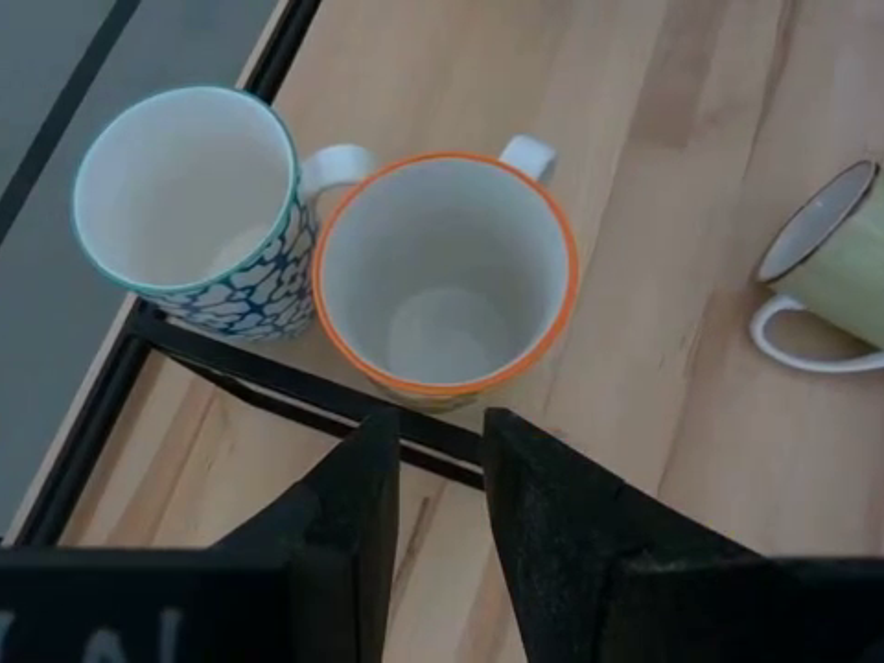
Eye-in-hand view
Which would a vertical shutter slit moving right-to-left across the frame expose first, the blue-patterned mug or the handle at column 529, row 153?
=> the handle
Which side of the blue-patterned mug is its far side from the gripper, left or right, as the camera sees it?
=> left
